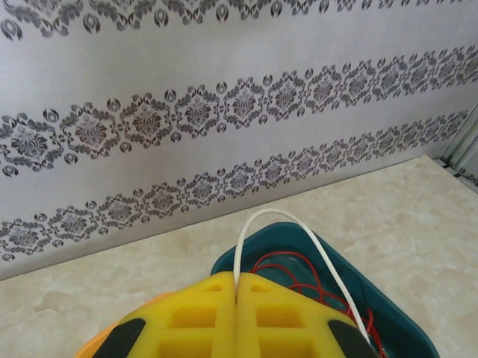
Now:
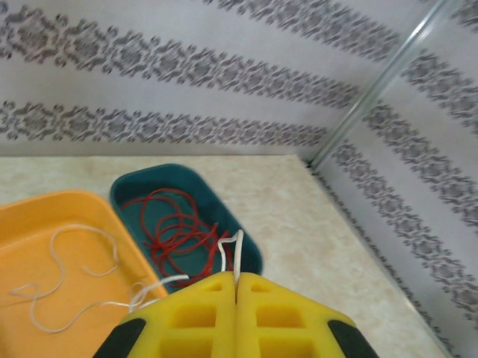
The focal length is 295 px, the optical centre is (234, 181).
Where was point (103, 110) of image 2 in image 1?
[183, 179]
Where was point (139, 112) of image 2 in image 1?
[223, 170]
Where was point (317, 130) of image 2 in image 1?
[453, 117]
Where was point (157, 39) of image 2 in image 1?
[224, 85]
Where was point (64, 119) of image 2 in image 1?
[147, 201]
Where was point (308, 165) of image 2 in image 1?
[446, 165]
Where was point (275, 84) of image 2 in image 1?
[385, 82]
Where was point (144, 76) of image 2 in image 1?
[219, 129]
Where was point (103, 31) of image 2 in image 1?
[160, 100]
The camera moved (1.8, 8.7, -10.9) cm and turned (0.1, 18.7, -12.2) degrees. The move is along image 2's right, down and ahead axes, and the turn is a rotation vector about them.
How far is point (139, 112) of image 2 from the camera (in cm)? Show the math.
In image 1: (223, 170)
Lens distortion: small
Without the rotation = (223, 170) rotated by (-0.1, -18.7, 12.2) degrees = (125, 157)
Shift in y = 157 − 112 = 45 px
Pixels from centre = 157 − 181 = -24 px
Depth = (focal length × move down − pixels from centre × move ahead) / shift = (295 × 8.7 − (-24) × (-10.9)) / 45 = (2566.5 − 261.6) / 45 = 2304.9 / 45 = 51.2 cm
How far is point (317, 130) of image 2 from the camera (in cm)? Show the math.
In image 1: (453, 117)
Lens distortion: small
Without the rotation = (453, 117) rotated by (-0.1, -18.7, 12.2) degrees = (336, 159)
Shift in y = 159 − 130 = 29 px
Pixels from centre = 159 − 181 = -22 px
Depth = (focal length × move down − pixels from centre × move ahead) / shift = (295 × 8.7 − (-22) × (-10.9)) / 29 = (2566.5 − 239.8) / 29 = 2326.7 / 29 = 80.2 cm
